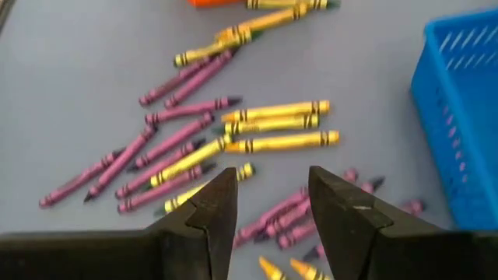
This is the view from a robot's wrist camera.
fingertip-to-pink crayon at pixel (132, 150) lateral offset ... 11.4 cm to the left
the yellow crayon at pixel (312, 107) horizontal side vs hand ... right
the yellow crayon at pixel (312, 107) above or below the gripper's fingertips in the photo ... above
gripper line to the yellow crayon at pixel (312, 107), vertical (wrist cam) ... 0.6 cm up
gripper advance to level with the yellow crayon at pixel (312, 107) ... 11.0 cm
